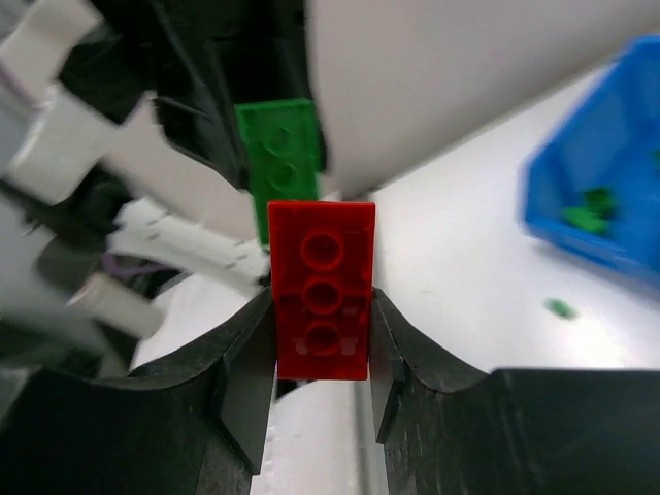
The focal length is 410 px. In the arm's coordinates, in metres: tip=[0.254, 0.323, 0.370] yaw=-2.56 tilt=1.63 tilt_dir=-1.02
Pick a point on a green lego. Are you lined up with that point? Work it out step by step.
Green lego: pixel (278, 129)
Spot straight below the gripper: (548, 493)
Gap right in the picture ≈ -0.002 m
Gap up in the picture ≈ 0.067 m
Picture right, in the arm's axes = (cos(yaw), sin(yaw)) = (cos(-2.56), sin(-2.56)) = (-0.836, -0.549)
Picture up, in the arm's axes = (-sin(yaw), cos(yaw)) = (0.549, -0.836)
Move = gap right * picture right + gap up * picture up = -0.002 * (-0.836, -0.549) + 0.067 * (0.549, -0.836) = (0.038, -0.055) m
New position = tip + move = (0.254, 0.323) + (0.038, -0.055) = (0.292, 0.268) m
Length of the move = sqrt(0.038^2 + (-0.055)^2) = 0.067 m
Lined up (within 0.02 m)? 0.067 >= 0.02, so no
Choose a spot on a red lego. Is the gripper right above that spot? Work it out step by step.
Red lego: pixel (322, 241)
Spot straight below the gripper: (548, 493)
Gap right in the picture ≈ 0.018 m, ignoring height (the point only appears left of the landing spot because of the viewpoint)
Gap up in the picture ≈ -0.003 m
Picture right, in the arm's axes = (cos(yaw), sin(yaw)) = (cos(-2.56), sin(-2.56)) = (-0.836, -0.549)
Picture up, in the arm's axes = (-sin(yaw), cos(yaw)) = (0.549, -0.836)
Move = gap right * picture right + gap up * picture up = 0.018 * (-0.836, -0.549) + (-0.003) * (0.549, -0.836) = (-0.017, -0.007) m
New position = tip + move = (0.254, 0.323) + (-0.017, -0.007) = (0.237, 0.316) m
Length of the move = sqrt((-0.017)^2 + (-0.007)^2) = 0.018 m
Lined up (within 0.02 m)? 0.018 < 0.02, so yes
